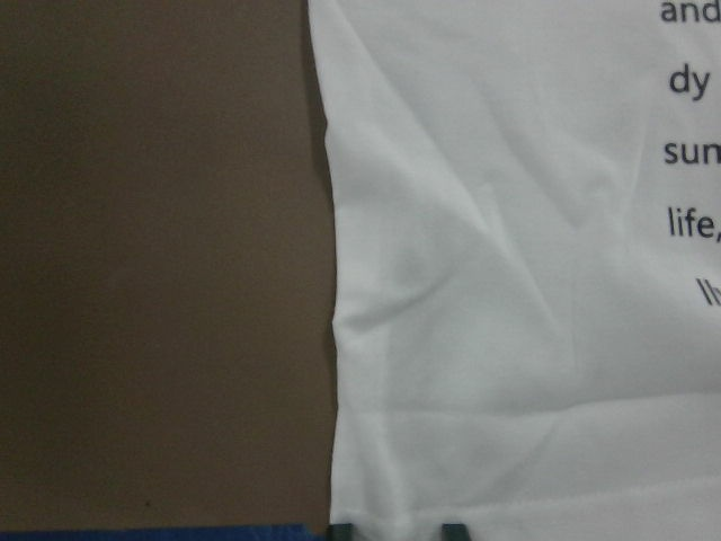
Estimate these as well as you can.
Guess how far the spot at pixel (688, 185) is from the lens. [millimeters]
Answer: roughly 160 millimeters
How far are the spot at pixel (256, 344) and the spot at pixel (148, 136) from each other (millimeters)?
Answer: roughly 69 millimeters
What's the camera depth reading for the spot at pixel (483, 125) (millimeters)?
Answer: roughly 158 millimeters
Quick check: how far is the spot at pixel (483, 125) from the spot at pixel (294, 396) (millimeters)?
Answer: roughly 98 millimeters
distance camera the spot at pixel (683, 194)
[millimeters]
Answer: roughly 160 millimeters
Distance from the spot at pixel (683, 194) to the spot at pixel (688, 185) (millimeters)?
Answer: roughly 3 millimeters
